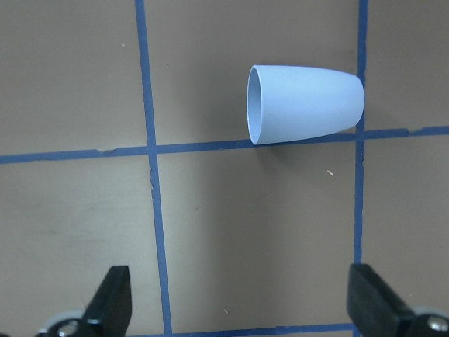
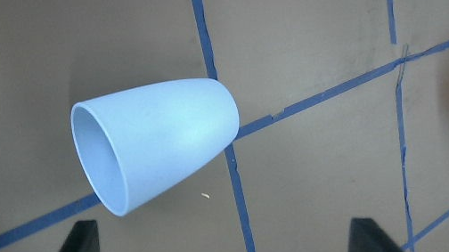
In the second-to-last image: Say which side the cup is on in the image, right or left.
right

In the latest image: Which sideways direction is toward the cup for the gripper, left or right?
left

